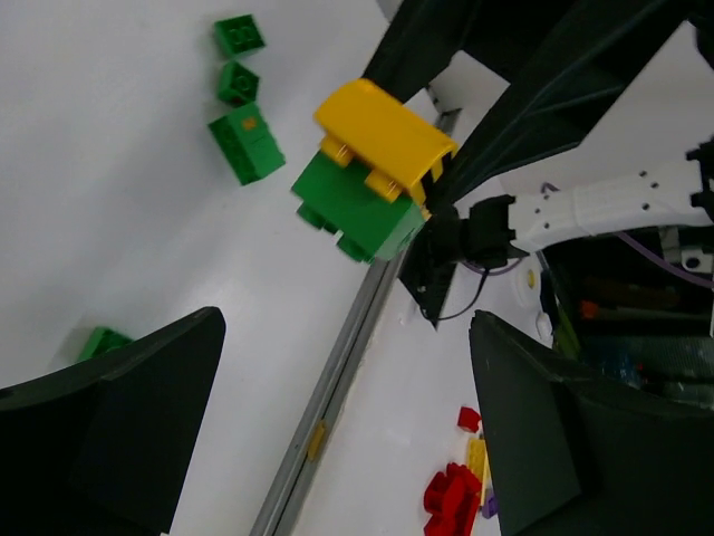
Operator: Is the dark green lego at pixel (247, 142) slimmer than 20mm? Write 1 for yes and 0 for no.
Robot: 0
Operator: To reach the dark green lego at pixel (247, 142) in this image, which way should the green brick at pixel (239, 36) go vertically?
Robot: down
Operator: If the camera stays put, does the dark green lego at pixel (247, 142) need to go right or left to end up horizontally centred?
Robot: right
